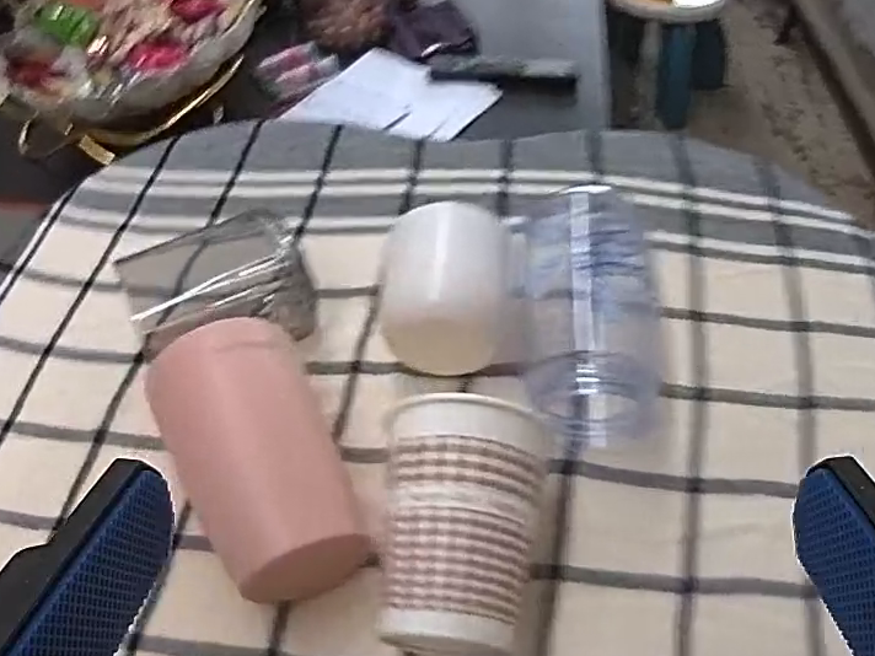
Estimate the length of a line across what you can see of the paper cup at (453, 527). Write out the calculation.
True span ≈ 5.9 cm
Edges: (384, 518), (540, 539)
Span in pixels = sqrt((540 - 384)^2 + (539 - 518)^2) = 157 px
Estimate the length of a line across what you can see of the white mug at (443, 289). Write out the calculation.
True span ≈ 6.2 cm
Edges: (381, 289), (511, 289)
Span in pixels = 511 - 381 = 130 px
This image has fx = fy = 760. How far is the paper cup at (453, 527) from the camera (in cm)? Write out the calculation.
Depth = focal length * true span / span in pixels = 760 * 5.9 / 157 = 28.6 cm
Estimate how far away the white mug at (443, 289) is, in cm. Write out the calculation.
Depth = focal length * true span / span in pixels = 760 * 6.2 / 130 = 36.2 cm
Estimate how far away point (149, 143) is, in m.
0.65
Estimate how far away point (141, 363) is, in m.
0.38
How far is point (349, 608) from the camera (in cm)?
28.7
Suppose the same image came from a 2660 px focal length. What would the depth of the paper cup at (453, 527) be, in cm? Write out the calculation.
Depth = focal length * true span / span in pixels = 2660 * 5.9 / 157 = 100.0 cm
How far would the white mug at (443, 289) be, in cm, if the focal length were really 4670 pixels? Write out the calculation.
Depth = focal length * true span / span in pixels = 4670 * 6.2 / 130 = 222.7 cm
